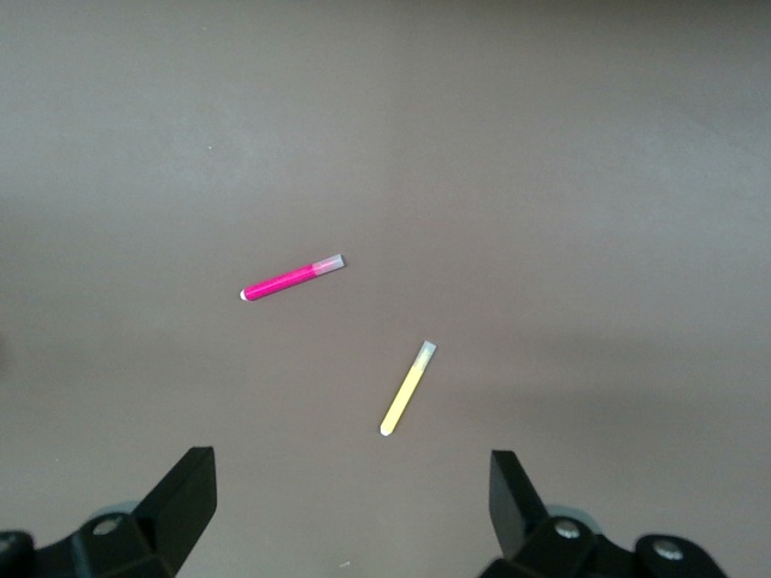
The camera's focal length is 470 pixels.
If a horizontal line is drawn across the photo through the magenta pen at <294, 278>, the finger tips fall below it.
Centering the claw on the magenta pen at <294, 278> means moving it 4 in left and 1 in up.
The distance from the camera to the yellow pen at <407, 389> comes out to 23 in.
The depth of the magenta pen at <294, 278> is 22 in.
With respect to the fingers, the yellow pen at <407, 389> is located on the right.
